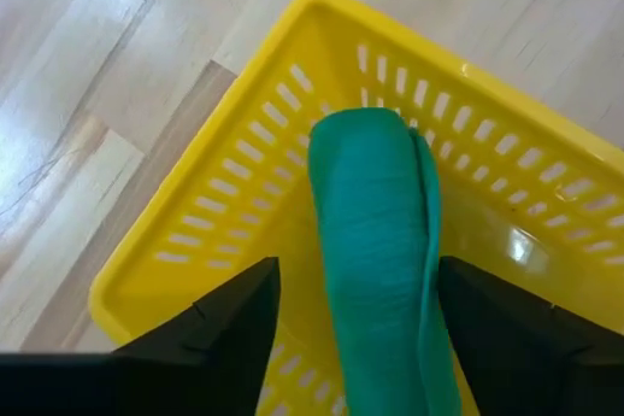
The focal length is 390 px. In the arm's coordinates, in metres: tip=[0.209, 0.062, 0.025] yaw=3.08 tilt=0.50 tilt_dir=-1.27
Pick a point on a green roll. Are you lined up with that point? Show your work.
Green roll: at (365, 211)
Going straight down, the gripper lands at: (362, 270)
Offset right in the image: about 0.002 m
Offset up in the image: about 0.016 m
Image right, in the arm's axes = (cos(yaw), sin(yaw)) = (cos(3.08), sin(3.08)) = (-0.998, 0.062)
Image up, in the arm's axes = (-sin(yaw), cos(yaw)) = (-0.062, -0.998)
Move = offset right * image right + offset up * image up = 0.002 * (-0.998, 0.062) + 0.016 * (-0.062, -0.998) = (-0.003, -0.016) m
New position = tip + move = (0.209, 0.062) + (-0.003, -0.016) = (0.206, 0.046) m
Distance to move = sqrt((-0.003)^2 + (-0.016)^2) = 0.016 m
Lined up (within 0.02 m)? 0.016 < 0.02, so yes
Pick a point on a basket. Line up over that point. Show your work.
Basket: at (180, 247)
Going straight down, the gripper lands at: (362, 270)
Offset right in the image: about -0.059 m
Offset up in the image: about 0.006 m
Image right, in the arm's axes = (cos(yaw), sin(yaw)) = (cos(3.08), sin(3.08)) = (-0.998, 0.062)
Image up, in the arm's axes = (-sin(yaw), cos(yaw)) = (-0.062, -0.998)
Move = offset right * image right + offset up * image up = -0.059 * (-0.998, 0.062) + 0.006 * (-0.062, -0.998) = (0.059, -0.010) m
New position = tip + move = (0.209, 0.062) + (0.059, -0.010) = (0.268, 0.052) m
Distance to move = sqrt(0.059^2 + (-0.010)^2) = 0.060 m
Lined up to begin with (within 0.02 m)? 0.060 >= 0.02, so no
